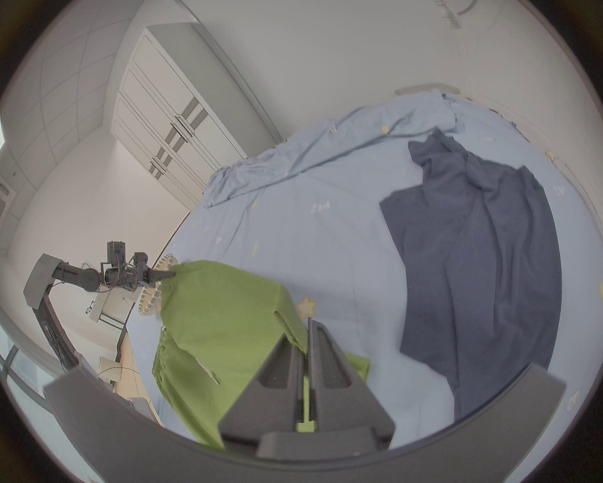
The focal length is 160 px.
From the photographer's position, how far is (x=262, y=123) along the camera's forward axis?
1350 mm

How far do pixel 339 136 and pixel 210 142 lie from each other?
1182 millimetres

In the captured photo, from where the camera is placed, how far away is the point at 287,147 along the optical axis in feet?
2.25

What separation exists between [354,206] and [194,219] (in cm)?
106.6

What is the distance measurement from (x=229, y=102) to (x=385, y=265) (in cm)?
158.1

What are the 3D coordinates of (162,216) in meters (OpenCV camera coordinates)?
(-2.577, -0.473, 2.442)

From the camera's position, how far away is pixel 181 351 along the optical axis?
0.878ft

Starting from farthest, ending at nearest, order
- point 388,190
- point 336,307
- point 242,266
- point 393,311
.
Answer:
point 242,266 > point 388,190 > point 336,307 > point 393,311

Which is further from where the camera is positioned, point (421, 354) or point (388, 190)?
point (388, 190)

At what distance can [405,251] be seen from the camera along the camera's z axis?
8.85 inches

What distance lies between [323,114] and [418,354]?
1645 mm

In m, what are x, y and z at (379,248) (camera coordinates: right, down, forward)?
(0.133, 0.012, 0.256)

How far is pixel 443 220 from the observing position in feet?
0.68

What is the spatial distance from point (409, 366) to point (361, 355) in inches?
2.49

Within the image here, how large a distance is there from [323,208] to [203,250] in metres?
0.50

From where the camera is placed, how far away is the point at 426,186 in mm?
258

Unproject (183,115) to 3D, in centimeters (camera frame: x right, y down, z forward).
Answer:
(-94.9, -102.0, 92.5)

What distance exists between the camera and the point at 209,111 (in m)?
0.90

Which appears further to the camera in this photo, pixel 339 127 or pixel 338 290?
pixel 339 127

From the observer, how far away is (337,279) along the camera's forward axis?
0.862 ft

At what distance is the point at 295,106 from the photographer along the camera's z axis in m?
1.20

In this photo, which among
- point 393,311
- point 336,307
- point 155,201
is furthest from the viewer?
point 155,201

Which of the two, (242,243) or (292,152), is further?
(292,152)
